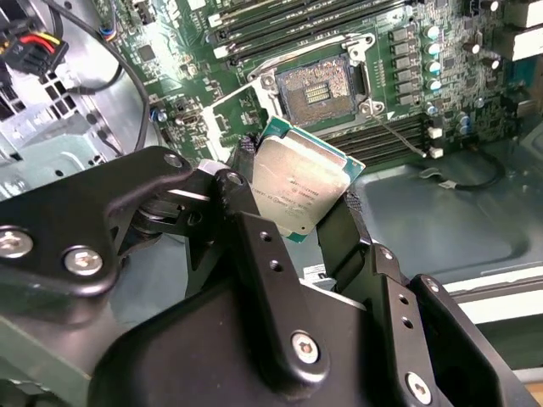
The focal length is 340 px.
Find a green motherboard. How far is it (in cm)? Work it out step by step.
Pixel: (344, 68)
Edges: (144, 84), (525, 84)
Span in the image = 525 − 144 = 381 px
Actual span ≈ 30.9 cm
Depth = focal length × actual span ÷ span in the image = 340 × 30.9 ÷ 381 = 27.6 cm
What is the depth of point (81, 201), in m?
0.074
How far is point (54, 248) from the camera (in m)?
0.061
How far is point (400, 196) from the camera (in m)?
0.294
